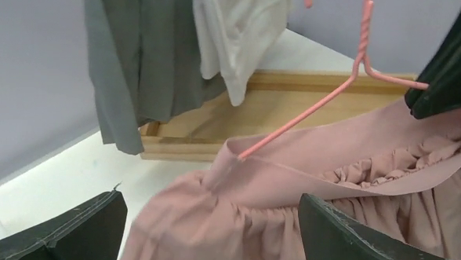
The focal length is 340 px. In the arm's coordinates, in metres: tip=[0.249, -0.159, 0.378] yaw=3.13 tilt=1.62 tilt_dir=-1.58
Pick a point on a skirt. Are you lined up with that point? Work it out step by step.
Skirt: at (237, 243)
Spot straight below the gripper: below the picture
Error right in the picture: about 0.013 m
Error up in the picture: about 0.034 m
Picture right, in the arm's axes = (cos(yaw), sin(yaw)) = (cos(3.13), sin(3.13)) = (-1.000, 0.012)
Picture up, in the arm's axes = (-sin(yaw), cos(yaw)) = (-0.012, -1.000)
Move = error right * picture right + error up * picture up = 0.013 * (-1.000, 0.012) + 0.034 * (-0.012, -1.000) = (-0.013, -0.034) m
New position = tip + move = (0.249, -0.159) + (-0.013, -0.034) = (0.236, -0.193) m
Distance to move = sqrt((-0.013)^2 + (-0.034)^2) = 0.036 m
Lined up (within 0.02 m)? 0.036 >= 0.02, so no
